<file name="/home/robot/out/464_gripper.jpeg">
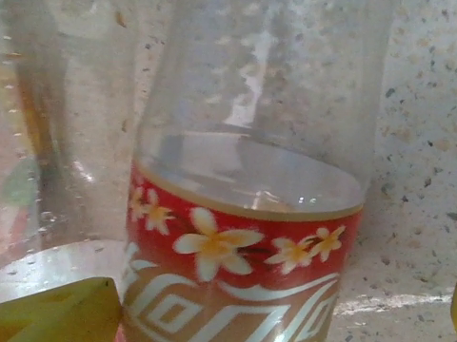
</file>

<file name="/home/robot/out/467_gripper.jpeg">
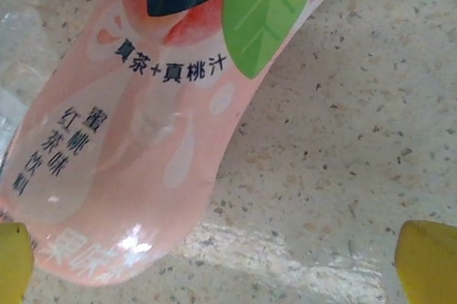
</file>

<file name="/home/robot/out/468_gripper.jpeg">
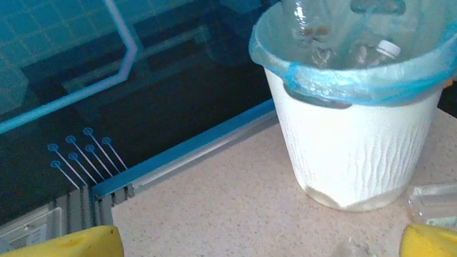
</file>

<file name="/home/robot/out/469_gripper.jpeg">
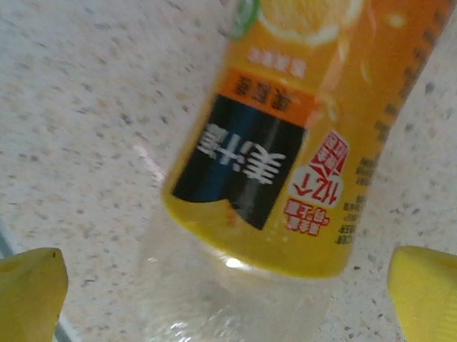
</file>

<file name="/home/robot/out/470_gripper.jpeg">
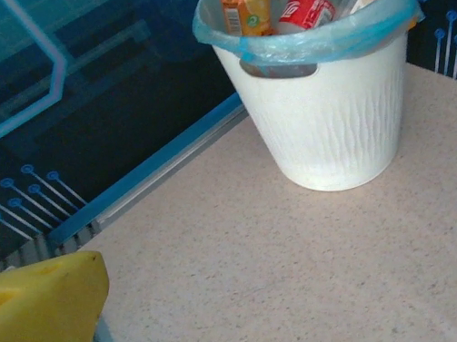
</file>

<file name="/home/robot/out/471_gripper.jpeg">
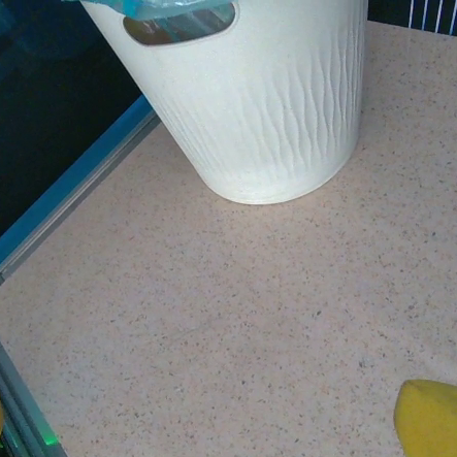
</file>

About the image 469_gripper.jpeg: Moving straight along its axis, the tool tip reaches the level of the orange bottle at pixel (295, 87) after 0.016 metres.
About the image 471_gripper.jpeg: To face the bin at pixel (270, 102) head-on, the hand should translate 0.068 metres right and 0.033 metres up.
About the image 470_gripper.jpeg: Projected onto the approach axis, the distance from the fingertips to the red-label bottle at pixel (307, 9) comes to 0.380 metres.
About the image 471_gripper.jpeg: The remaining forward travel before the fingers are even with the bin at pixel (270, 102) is 0.308 metres.
